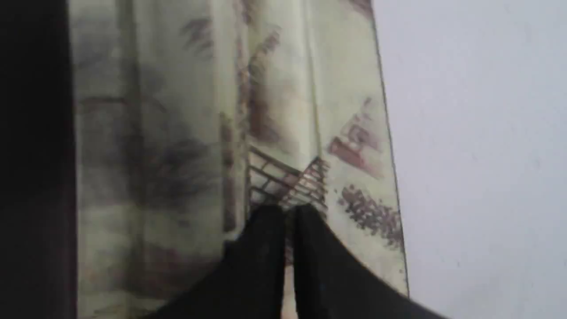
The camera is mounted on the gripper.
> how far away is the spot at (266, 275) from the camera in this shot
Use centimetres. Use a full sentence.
Relative to the camera, the spot at (266, 275) sits at a depth of 7.6cm.
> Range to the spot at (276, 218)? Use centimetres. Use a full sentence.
The distance between the lens and the spot at (276, 218) is 10.4cm.
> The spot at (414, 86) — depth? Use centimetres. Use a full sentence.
From the lens, the spot at (414, 86) is about 11.6cm away.
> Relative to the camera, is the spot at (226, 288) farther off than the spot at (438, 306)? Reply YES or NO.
NO
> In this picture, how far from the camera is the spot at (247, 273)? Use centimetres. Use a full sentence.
Measured from the camera, the spot at (247, 273) is 7.6cm away.
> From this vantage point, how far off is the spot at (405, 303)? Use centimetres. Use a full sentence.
The distance from the camera to the spot at (405, 303) comes out to 6.5cm.
